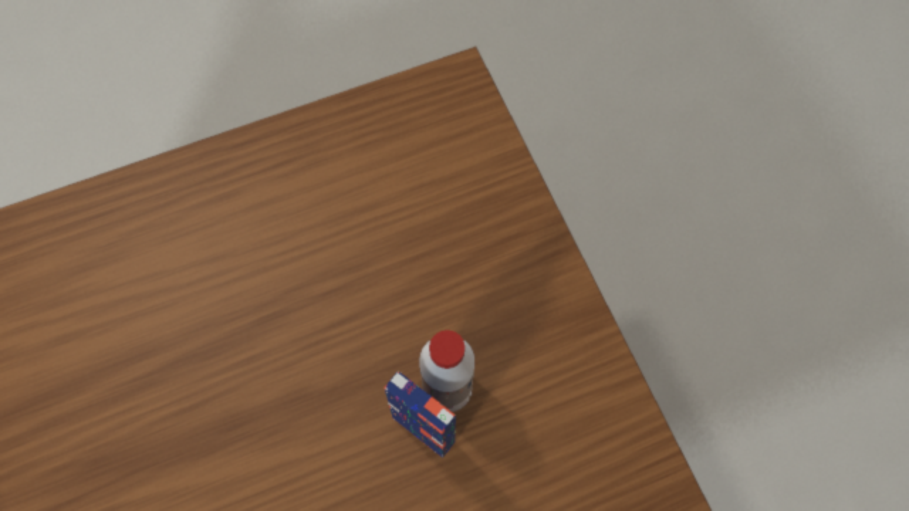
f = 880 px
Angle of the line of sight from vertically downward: 23 degrees
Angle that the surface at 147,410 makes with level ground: 0 degrees
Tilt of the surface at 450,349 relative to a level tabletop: 0 degrees
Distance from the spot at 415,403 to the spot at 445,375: 4 cm
